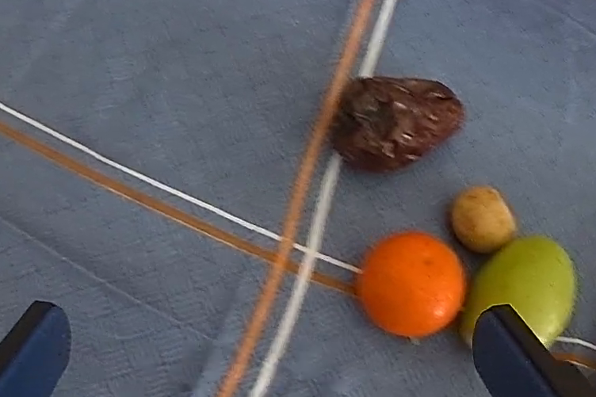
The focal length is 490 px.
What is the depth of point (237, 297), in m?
0.165
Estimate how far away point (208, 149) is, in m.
0.186
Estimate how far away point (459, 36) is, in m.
0.215
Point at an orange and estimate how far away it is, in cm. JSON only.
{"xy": [410, 283], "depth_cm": 14.7}
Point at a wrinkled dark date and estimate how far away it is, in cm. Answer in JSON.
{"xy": [387, 122], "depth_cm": 16.5}
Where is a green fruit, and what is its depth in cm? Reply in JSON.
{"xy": [529, 276], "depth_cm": 14.6}
